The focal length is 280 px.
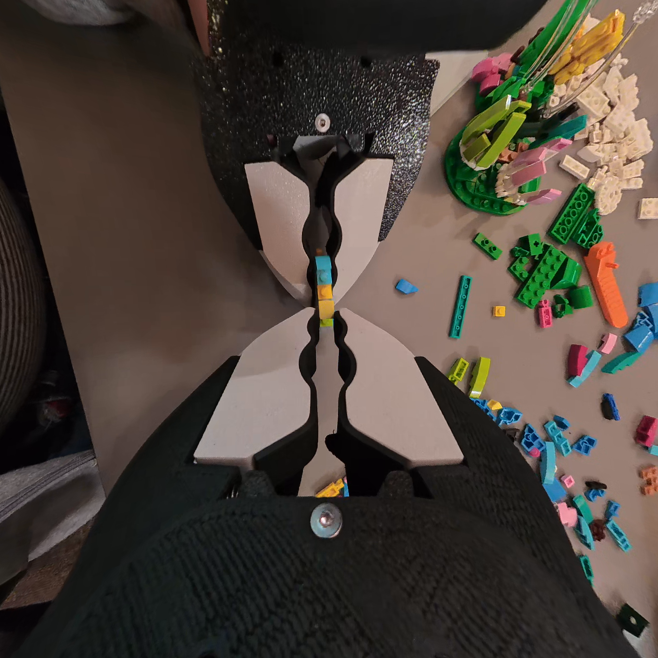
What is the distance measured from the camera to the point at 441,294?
21.1cm

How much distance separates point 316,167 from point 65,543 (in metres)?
1.300

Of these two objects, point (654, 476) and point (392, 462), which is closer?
point (392, 462)

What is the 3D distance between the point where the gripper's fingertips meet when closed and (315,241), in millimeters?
73

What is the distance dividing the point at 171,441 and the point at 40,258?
0.258 meters

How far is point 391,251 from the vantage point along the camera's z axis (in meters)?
0.203

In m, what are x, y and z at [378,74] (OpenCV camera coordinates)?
(0.018, -0.091, 0.099)

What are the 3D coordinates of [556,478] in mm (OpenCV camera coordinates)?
(187, 124, 228)

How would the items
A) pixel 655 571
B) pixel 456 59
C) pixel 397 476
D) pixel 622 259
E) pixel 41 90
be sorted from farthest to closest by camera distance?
pixel 655 571 → pixel 622 259 → pixel 456 59 → pixel 41 90 → pixel 397 476

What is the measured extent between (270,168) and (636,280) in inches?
12.38

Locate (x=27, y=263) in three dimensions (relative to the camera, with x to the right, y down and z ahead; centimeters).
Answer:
(-21.7, -4.7, 19.9)

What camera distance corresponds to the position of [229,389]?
8.2 centimetres

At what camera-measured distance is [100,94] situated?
0.555 feet

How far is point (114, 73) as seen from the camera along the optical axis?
0.557ft

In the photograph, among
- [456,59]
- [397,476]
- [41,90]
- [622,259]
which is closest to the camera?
[397,476]

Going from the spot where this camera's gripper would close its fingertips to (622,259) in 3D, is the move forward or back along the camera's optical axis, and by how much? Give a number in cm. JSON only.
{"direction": "forward", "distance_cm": 8.9}

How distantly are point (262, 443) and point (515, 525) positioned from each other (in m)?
0.055

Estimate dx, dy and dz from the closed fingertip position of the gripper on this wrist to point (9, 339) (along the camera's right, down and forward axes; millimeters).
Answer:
(-213, 15, 40)

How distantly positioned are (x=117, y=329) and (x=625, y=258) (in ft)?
1.300

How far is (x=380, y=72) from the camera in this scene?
98mm

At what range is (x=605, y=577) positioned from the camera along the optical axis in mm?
248

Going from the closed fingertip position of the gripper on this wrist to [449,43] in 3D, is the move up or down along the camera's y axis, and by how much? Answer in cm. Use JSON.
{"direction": "up", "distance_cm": 3.5}

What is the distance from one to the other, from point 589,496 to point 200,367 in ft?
1.100

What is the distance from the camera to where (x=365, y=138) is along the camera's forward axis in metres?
0.121

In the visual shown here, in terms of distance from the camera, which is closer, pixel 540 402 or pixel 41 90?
pixel 41 90

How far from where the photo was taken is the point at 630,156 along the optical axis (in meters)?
0.220

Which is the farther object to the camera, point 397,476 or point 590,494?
point 590,494
